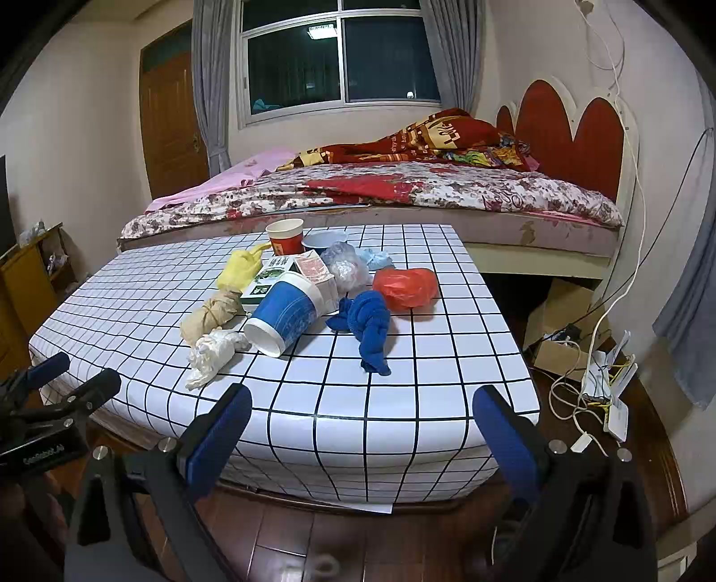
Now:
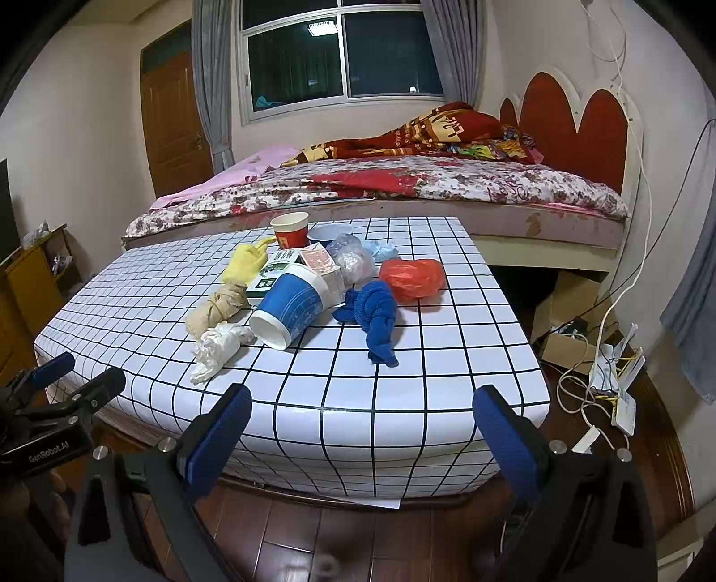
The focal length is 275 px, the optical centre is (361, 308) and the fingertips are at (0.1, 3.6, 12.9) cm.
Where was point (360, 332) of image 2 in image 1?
[354, 341]
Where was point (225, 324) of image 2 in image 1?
[219, 330]
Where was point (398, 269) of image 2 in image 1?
[391, 279]
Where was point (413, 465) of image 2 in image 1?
[405, 471]
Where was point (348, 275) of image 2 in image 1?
[342, 283]
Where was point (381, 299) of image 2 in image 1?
[374, 309]
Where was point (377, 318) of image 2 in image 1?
[370, 327]
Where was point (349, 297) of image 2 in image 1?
[343, 305]
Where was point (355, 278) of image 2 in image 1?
[348, 286]
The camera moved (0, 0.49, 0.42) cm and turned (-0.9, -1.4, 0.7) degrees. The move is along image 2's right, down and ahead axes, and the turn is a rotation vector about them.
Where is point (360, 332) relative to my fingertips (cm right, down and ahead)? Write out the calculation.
In image 1: (354, 341)
Lens distortion: small
Corrected for the turn = (354, 341) rotated by (0.9, 1.4, -0.7) degrees = (361, 337)
Shift in y = 337 − 332 = 5 px, too small to triangulate
Depth ≈ 31.6 cm
Right of the camera = (x − centre x) × depth / focal length = (360 − 361) × 31.6 / 275 = -0.1 cm
Down from the camera = (y − centre y) × depth / focal length = (332 − 308) × 31.6 / 275 = 2.8 cm
From the fingertips = (right, down, depth) − fingertips = (-0.1, 2.8, 31.6) − (0.1, 3.6, 12.9) = (-0.2, -0.8, 18.7) cm
Would the fingertips close on that exact spot? no
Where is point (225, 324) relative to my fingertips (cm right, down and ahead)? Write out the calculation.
In image 1: (219, 330)
Lens distortion: too large to triangulate
Depth ≈ 30.1 cm
Right of the camera ≈ -16.3 cm
Down from the camera ≈ 1.9 cm
From the fingertips = (right, down, depth) − fingertips = (-16.3, 1.9, 30.1) − (0.1, 3.6, 12.9) = (-16.4, -1.7, 17.2) cm
Would the fingertips close on that exact spot? no
